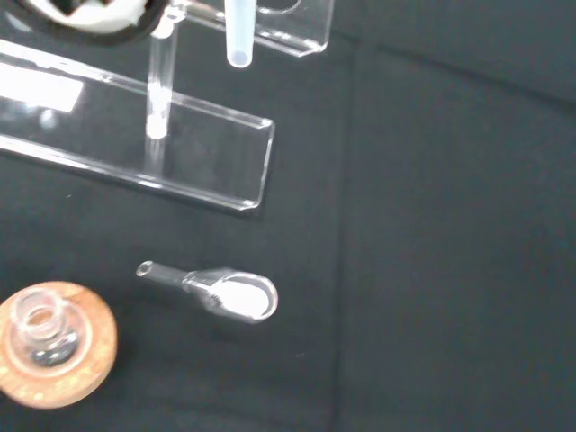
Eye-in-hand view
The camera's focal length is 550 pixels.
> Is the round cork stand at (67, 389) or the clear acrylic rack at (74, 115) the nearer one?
The round cork stand
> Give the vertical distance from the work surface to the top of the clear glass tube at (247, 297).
~2.4 cm
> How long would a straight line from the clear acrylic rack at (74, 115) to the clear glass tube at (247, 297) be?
~21.3 cm
